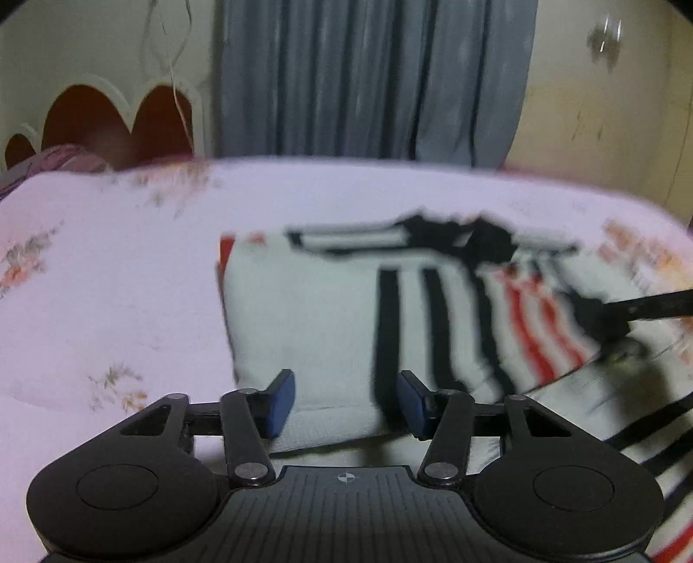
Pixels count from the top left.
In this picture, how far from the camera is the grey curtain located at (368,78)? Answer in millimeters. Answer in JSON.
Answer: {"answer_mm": 1265}
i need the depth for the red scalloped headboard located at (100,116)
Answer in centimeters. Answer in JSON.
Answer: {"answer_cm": 104.7}
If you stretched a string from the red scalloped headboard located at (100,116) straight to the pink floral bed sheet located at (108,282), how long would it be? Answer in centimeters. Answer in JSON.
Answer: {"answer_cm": 155.6}
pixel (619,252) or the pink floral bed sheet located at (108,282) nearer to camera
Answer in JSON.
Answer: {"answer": "pink floral bed sheet located at (108,282)"}
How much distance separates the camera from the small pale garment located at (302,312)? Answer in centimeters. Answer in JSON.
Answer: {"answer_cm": 23.2}
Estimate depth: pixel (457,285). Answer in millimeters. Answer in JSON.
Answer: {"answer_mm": 270}
